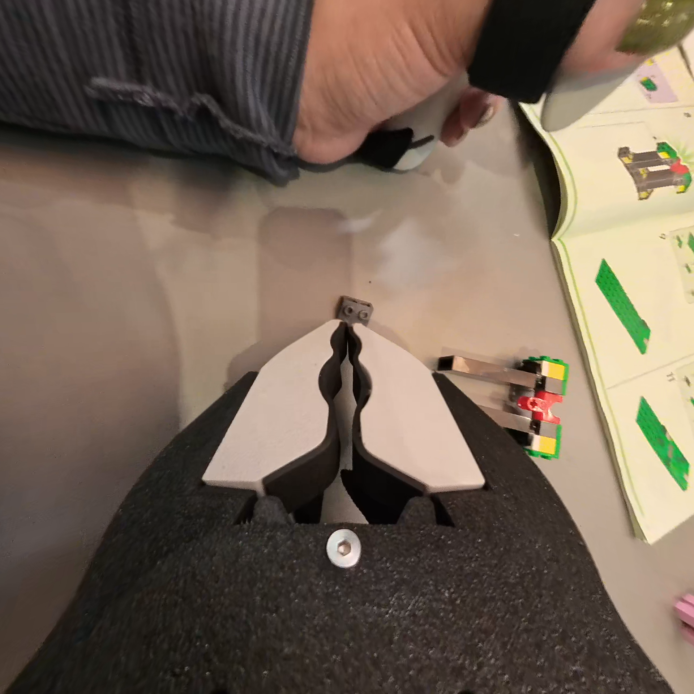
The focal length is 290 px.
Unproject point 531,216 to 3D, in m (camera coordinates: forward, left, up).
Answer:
(0.188, -0.119, 0.084)

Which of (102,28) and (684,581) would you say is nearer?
(102,28)

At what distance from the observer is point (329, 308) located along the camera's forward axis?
15.2 cm

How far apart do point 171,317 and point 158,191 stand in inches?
2.37

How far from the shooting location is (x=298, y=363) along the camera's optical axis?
0.323 ft

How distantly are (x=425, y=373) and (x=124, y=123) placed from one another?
14.2 cm

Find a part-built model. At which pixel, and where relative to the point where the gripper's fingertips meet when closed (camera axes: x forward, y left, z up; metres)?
[526,405], offset (0.017, -0.098, -0.042)

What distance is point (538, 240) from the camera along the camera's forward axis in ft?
0.614

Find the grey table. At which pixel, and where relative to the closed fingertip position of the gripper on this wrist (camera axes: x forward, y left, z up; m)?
[131, 300], offset (-0.013, 0.097, 0.011)

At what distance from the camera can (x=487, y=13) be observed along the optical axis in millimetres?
74

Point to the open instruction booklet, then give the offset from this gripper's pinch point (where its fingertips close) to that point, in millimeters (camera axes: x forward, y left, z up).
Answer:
[638,300], offset (57, -200, 22)

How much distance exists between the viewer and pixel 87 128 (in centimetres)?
11.0

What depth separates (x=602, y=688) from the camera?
0.037 meters

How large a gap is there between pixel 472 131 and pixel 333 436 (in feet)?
0.681

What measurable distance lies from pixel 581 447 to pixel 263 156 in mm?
235

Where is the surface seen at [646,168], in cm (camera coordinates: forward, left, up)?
(19.1, -19.6, 11.7)

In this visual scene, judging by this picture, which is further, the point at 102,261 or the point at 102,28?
the point at 102,261

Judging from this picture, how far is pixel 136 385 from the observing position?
0.421 ft

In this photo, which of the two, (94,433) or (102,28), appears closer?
(102,28)

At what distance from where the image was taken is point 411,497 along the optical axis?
0.065 meters
